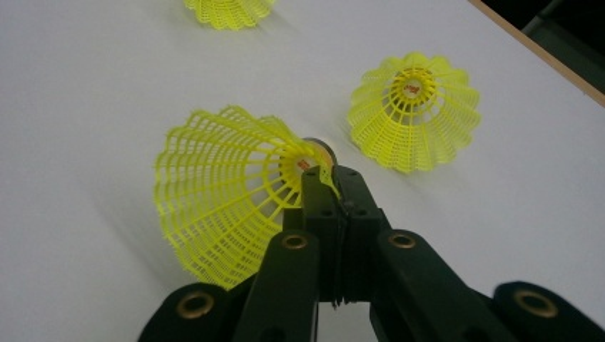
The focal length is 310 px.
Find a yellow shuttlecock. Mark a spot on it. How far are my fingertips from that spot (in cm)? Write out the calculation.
Where the fingertips would meet: pixel (326, 189), depth ~ 11.2 cm
Yellow shuttlecock: pixel (414, 117), depth ~ 19.9 cm
Ahead = object depth - fingertip depth = 19.9 - 11.2 = 8.7 cm
Right of the fingertips ~ 6.4 cm
Down from the fingertips ~ -4.1 cm
Total distance = sqrt(ahead**2 + right**2 + down**2) = sqrt(8.7**2 + 6.4**2 + (-4.1)**2) = 11.6 cm
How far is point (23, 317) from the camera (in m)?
0.098
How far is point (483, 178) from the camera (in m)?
0.201
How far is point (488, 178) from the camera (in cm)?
20.3
